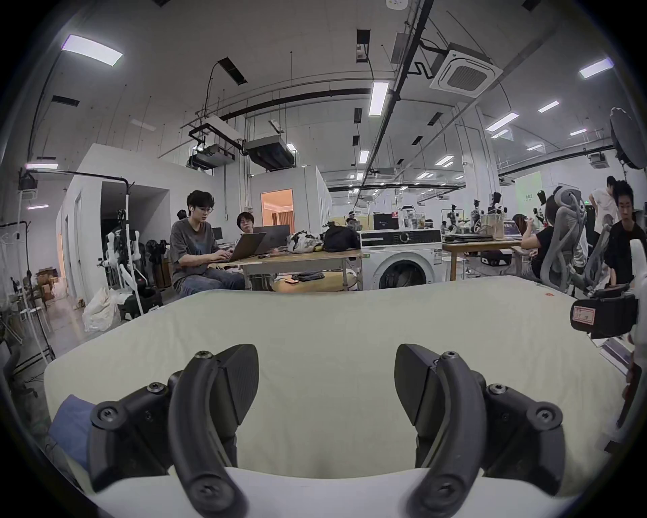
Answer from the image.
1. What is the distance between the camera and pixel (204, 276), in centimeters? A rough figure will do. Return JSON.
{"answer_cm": 138}
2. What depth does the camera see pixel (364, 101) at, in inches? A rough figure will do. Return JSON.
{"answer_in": 189}
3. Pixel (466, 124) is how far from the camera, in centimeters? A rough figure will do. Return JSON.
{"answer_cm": 417}
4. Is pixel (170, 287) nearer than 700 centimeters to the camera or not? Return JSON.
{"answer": true}
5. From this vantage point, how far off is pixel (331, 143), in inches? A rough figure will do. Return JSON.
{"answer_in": 284}
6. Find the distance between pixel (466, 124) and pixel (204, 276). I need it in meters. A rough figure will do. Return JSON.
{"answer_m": 7.92}
